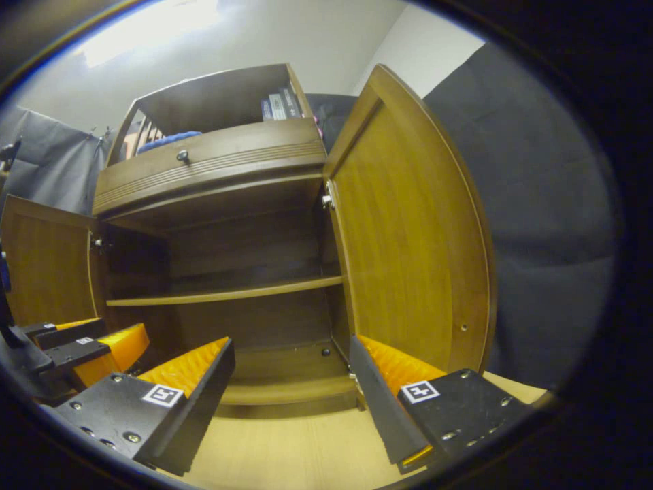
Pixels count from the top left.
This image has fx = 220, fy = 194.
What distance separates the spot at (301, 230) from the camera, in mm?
716 millimetres, roughly.

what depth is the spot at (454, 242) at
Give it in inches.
5.2 inches from the camera.

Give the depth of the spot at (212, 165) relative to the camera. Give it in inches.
The depth is 13.7 inches.

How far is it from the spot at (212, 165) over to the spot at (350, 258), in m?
About 0.320 metres, straight-line.

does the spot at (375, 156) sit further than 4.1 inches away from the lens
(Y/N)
Y

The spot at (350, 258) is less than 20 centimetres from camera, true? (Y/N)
N

